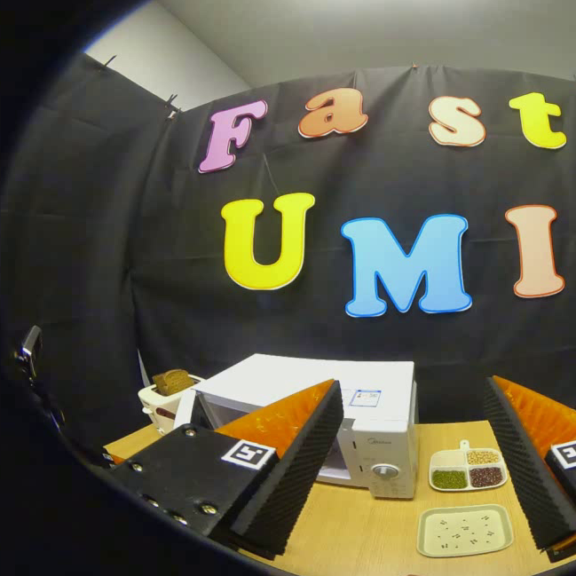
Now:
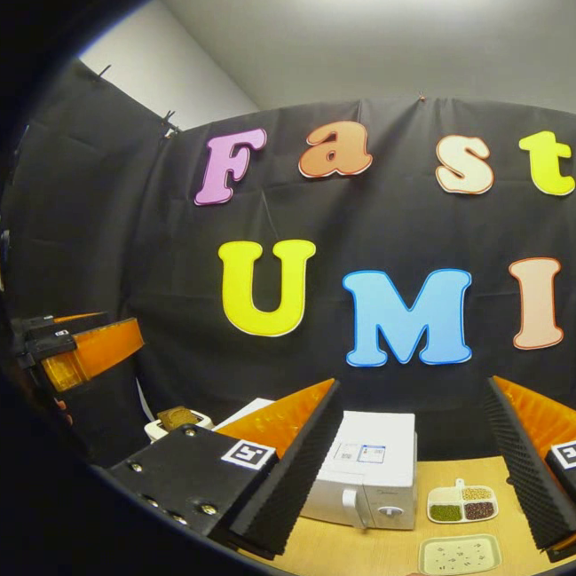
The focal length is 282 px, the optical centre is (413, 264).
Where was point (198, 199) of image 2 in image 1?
[202, 167]
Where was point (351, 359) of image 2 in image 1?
[350, 309]
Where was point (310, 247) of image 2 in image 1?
[309, 198]
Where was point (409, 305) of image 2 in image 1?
[407, 251]
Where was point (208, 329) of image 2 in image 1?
[209, 289]
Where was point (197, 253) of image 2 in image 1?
[200, 216]
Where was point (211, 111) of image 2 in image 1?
[212, 95]
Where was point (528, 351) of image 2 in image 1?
[530, 300]
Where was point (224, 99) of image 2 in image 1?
[223, 86]
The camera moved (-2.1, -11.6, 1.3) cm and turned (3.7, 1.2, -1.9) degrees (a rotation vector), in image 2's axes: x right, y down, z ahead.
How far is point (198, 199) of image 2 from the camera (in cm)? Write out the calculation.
Match in image 1: (202, 167)
Lens distortion: too large to triangulate
Depth ≈ 71.6 cm
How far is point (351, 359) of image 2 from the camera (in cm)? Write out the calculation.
Match in image 1: (350, 309)
Lens distortion: too large to triangulate
Depth ≈ 72.1 cm
